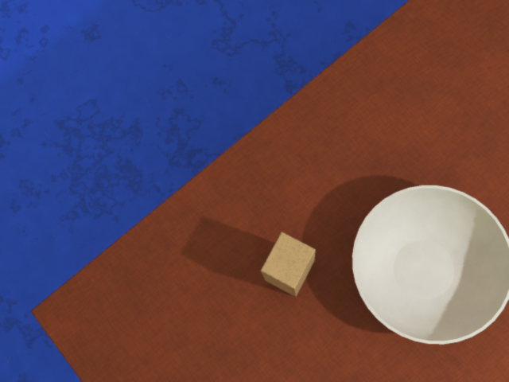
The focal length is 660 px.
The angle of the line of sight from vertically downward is 15 degrees.
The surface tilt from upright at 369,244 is 38 degrees.
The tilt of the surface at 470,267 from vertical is 55 degrees.
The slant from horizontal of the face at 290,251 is 0 degrees.
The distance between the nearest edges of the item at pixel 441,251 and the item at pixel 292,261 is 40 millimeters.
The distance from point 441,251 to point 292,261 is 193 millimeters.
